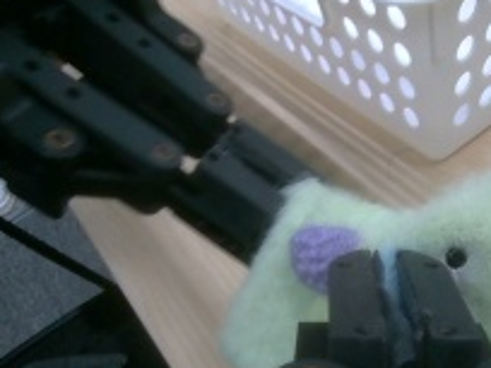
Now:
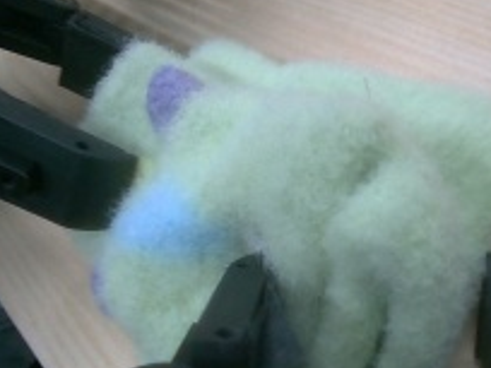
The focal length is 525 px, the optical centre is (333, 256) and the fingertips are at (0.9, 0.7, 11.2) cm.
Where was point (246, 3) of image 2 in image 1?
[439, 178]
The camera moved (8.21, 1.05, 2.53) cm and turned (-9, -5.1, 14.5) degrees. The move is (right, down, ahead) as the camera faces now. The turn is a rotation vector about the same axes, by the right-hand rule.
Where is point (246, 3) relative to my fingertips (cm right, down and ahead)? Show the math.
Same point in image 1: (439, 178)
Lens distortion: small
Corrected for the turn = (439, 178) rotated by (9, 5.1, -14.5) degrees = (458, 57)
Shift in x = 458 − 246 = 212 px
Pixels from centre = 458 − 333 = 125 px
Depth = (focal length × move right − pixels from centre × move ahead) / shift = (525 × 8.21 − 125 × 2.53) / 212 = (4310.25 − 316.25) / 212 = 3994 / 212 = 18.8 cm
Right of the camera = (x − centre x) × depth / focal length = (246 − 333) × 18.8 / 525 = -3.1 cm
Down from the camera = (y − centre y) × depth / focal length = (3 − 256) × 18.8 / 525 = -9.1 cm
From the fingertips = (right, down, depth) − fingertips = (-3.1, -9.1, 18.8) − (0.9, 0.7, 11.2) = (-4.0, -9.8, 7.6) cm
Is that point where the fingertips would close? no
